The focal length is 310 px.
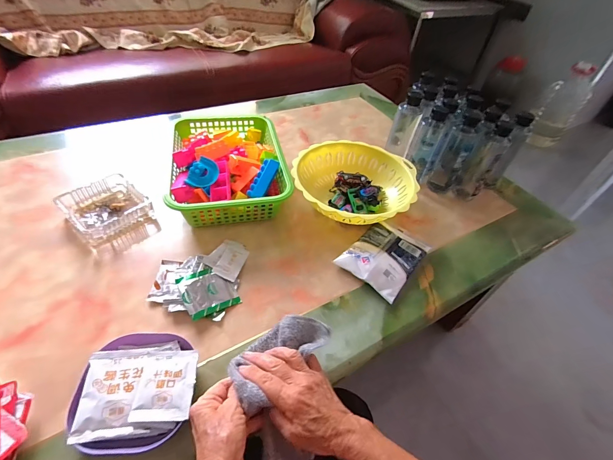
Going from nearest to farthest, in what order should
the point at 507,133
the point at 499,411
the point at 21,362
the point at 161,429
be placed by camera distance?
1. the point at 161,429
2. the point at 21,362
3. the point at 507,133
4. the point at 499,411

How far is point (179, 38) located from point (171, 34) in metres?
0.044

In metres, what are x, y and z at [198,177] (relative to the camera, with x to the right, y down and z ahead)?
(-0.188, -0.092, 0.545)

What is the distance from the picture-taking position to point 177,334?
1.403 feet

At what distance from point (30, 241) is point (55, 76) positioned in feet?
2.823

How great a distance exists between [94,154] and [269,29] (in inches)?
52.04

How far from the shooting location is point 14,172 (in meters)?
0.631

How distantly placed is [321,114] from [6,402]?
0.858 metres

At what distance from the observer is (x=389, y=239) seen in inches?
22.27

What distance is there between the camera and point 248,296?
1.611 feet

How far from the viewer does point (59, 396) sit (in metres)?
0.369

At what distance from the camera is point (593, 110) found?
2.003 m

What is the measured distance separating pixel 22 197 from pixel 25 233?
4.03 inches

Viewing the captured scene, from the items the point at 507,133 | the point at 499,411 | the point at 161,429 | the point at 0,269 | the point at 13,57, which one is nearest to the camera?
the point at 161,429

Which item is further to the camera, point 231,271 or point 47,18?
point 47,18

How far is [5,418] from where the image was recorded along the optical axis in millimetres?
330

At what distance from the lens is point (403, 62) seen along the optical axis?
1.628 meters

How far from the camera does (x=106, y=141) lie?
0.741m

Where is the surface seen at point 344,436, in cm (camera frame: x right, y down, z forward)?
(4.1, 22.0, 33.3)

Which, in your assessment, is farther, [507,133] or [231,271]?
[507,133]

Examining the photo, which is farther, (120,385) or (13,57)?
(13,57)

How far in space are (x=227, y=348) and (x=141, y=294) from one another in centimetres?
16.7

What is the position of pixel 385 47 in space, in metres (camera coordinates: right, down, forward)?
(0.413, -0.950, 1.624)
